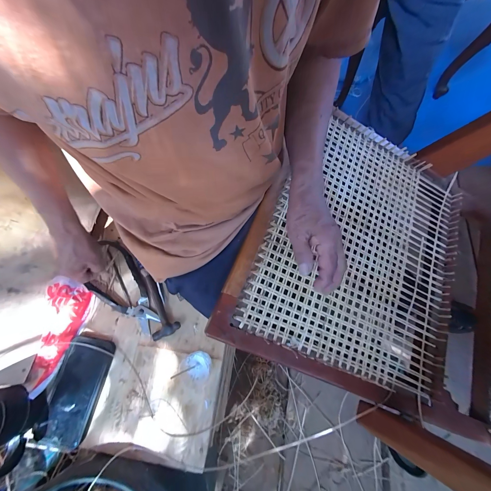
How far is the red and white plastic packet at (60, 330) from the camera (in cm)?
39.7
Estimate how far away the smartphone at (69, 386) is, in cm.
38.1
